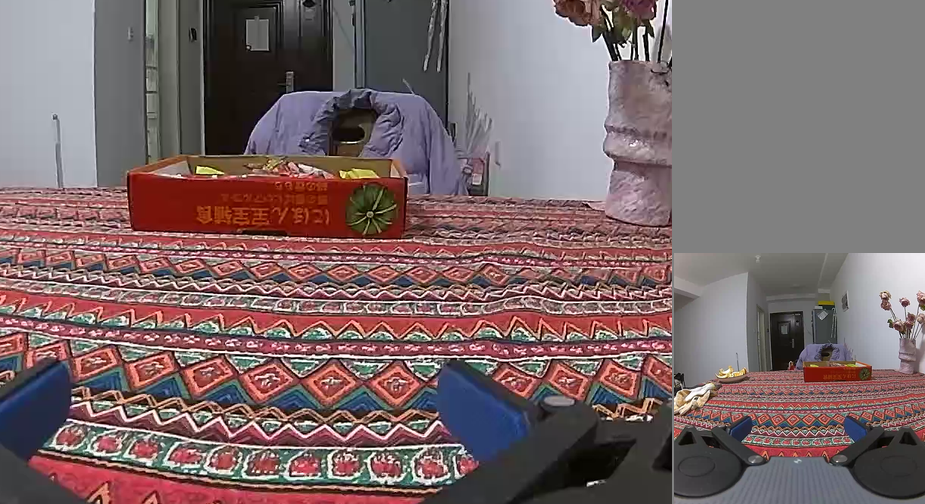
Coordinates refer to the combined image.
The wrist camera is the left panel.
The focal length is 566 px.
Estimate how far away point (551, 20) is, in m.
1.36
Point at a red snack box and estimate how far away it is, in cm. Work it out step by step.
Pixel: (265, 205)
Endpoints: (127, 191), (406, 200)
Size in the image = sqrt((406 - 127)^2 + (200 - 191)^2) = 279 px
Physical size: about 32.6 cm
Distance = focal length * physical size / size in the image = 566 * 32.6 / 279 = 66.1 cm
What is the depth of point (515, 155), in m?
1.79
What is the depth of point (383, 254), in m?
0.56
